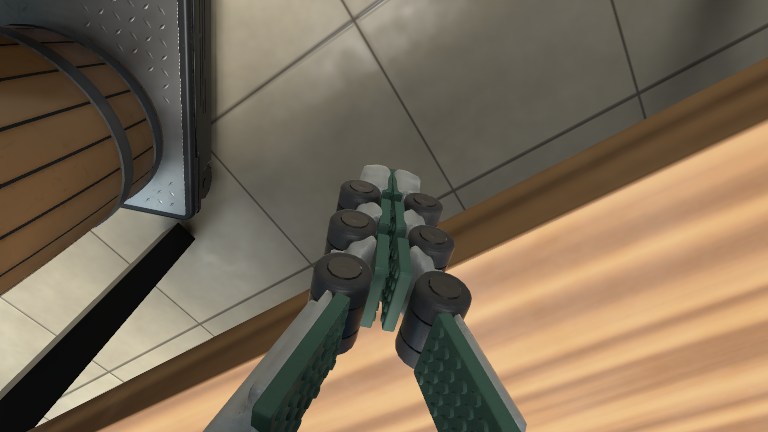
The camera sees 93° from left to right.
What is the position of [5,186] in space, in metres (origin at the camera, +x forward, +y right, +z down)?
(0.464, -0.476, -0.037)

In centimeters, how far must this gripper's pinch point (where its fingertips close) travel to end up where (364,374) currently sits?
14.3

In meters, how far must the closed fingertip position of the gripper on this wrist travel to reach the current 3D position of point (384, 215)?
0.028

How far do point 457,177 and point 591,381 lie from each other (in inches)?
31.67

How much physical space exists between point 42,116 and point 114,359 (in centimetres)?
124.0

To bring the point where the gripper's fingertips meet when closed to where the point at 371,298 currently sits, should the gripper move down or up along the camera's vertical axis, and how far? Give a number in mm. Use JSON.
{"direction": "down", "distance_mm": 26}

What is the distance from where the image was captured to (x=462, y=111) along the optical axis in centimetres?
92.7

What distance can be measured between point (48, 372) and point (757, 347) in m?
0.970

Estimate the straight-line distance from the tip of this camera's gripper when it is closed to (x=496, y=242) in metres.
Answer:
0.076

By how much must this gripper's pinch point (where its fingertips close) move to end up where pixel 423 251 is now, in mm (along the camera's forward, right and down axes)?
(-40, 11, 13)

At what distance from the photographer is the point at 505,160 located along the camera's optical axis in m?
0.989

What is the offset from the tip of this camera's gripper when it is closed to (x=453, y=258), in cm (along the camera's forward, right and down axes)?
(5.5, 3.8, 2.7)

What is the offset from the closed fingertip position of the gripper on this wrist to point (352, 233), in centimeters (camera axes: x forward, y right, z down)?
(-4.3, -1.0, 0.8)

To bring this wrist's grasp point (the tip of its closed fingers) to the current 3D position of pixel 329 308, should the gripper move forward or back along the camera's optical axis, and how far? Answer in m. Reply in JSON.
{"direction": "back", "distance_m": 0.070}

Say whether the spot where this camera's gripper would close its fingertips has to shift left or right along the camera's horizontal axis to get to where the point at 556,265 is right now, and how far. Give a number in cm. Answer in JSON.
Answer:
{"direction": "right", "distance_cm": 9.2}

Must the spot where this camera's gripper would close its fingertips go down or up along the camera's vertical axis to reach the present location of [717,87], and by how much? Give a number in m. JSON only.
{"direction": "up", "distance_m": 0.064}

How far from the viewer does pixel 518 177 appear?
3.320 ft

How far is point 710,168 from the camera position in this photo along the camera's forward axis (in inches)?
6.66

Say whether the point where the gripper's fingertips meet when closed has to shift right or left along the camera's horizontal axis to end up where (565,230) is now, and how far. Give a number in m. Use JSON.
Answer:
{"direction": "right", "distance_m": 0.091}

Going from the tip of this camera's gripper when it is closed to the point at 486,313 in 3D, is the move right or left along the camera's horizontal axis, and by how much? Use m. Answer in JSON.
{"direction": "right", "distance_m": 0.059}
